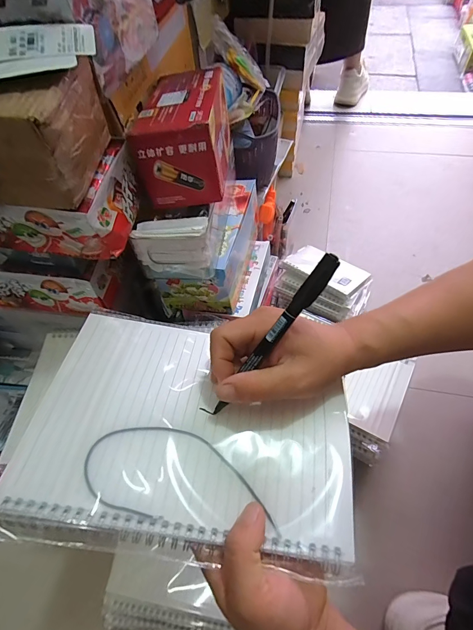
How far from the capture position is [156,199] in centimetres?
40.8

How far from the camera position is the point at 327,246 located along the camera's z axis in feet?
2.67

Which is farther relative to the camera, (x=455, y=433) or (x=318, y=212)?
(x=318, y=212)

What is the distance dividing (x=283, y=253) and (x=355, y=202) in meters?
0.29

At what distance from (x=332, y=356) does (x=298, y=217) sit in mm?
691

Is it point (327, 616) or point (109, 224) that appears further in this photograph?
point (109, 224)

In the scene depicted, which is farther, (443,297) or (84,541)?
(443,297)

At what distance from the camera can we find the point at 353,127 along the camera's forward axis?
1.10m

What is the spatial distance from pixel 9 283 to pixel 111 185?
0.670 feet

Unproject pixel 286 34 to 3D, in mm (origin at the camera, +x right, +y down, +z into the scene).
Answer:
(110, -614, 739)

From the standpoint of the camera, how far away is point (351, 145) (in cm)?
104.1

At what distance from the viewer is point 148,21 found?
0.40 metres

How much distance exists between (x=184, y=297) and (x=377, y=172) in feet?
2.55

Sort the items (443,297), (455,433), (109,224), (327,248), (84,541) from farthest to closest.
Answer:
(327,248) > (455,433) > (109,224) > (443,297) > (84,541)

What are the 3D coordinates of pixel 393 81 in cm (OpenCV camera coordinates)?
(76.3, -113.1, 162.4)

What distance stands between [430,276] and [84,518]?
0.78m

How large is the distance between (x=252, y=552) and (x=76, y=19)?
1.437ft

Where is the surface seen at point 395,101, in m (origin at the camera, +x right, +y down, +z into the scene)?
(0.545, -0.731, 1.145)

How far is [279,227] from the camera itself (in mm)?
703

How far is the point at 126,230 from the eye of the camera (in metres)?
0.38

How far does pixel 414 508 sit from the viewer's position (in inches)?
20.06

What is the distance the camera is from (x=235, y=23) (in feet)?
2.43

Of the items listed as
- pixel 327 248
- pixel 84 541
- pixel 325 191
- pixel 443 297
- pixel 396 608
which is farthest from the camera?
pixel 325 191
